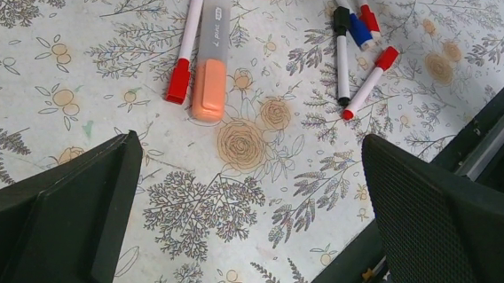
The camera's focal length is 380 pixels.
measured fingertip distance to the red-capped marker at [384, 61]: 26.6 cm
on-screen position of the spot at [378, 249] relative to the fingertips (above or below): Below
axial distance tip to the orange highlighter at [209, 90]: 9.8 cm
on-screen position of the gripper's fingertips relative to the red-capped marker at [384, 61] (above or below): Below
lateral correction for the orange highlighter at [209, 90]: Left
